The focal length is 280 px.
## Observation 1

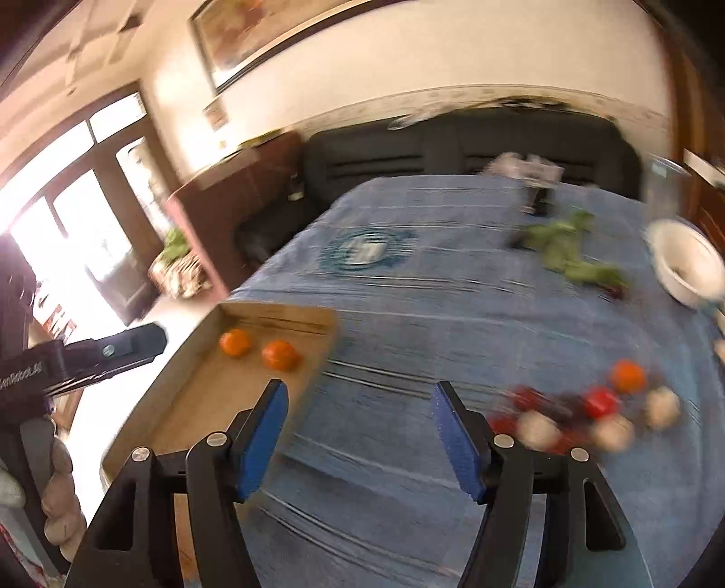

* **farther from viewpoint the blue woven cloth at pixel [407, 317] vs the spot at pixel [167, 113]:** The spot at pixel [167, 113]
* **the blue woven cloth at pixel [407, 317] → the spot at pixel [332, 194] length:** 140.1 cm
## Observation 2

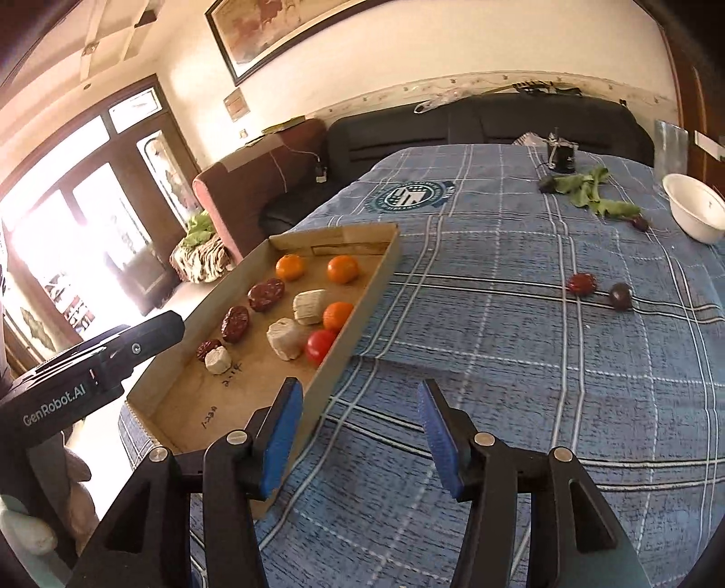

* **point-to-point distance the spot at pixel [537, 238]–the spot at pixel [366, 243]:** 19.5 cm
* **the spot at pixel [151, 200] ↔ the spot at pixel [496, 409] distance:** 351.1 cm
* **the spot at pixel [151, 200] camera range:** 231.3 cm
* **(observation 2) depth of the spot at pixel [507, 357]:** 18.2 cm
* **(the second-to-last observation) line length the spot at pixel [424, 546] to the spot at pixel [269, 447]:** 14.8 cm
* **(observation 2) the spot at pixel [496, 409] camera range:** 15.8 cm
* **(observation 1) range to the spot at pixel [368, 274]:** 38.3 cm
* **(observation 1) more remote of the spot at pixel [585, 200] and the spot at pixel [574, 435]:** The spot at pixel [585, 200]
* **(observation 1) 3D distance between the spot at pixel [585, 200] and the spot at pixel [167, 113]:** 362.2 cm
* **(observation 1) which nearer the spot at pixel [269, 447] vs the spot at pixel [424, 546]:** The spot at pixel [269, 447]
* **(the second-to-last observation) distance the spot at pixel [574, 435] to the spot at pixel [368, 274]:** 31.4 cm
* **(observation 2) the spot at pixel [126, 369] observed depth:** 9.1 cm
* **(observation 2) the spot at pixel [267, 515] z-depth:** 14.4 cm
